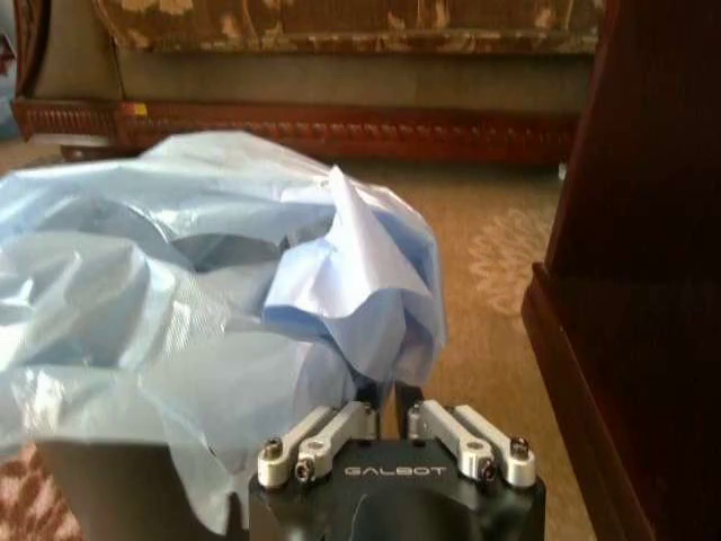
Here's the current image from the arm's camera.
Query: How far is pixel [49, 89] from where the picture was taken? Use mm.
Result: 827 mm
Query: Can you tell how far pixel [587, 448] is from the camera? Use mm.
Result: 402 mm
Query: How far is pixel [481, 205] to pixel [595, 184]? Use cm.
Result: 38.9 cm
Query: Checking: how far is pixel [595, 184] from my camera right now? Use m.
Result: 0.490 m
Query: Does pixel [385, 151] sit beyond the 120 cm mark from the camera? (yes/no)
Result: No
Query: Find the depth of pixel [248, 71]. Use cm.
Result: 79.9 cm
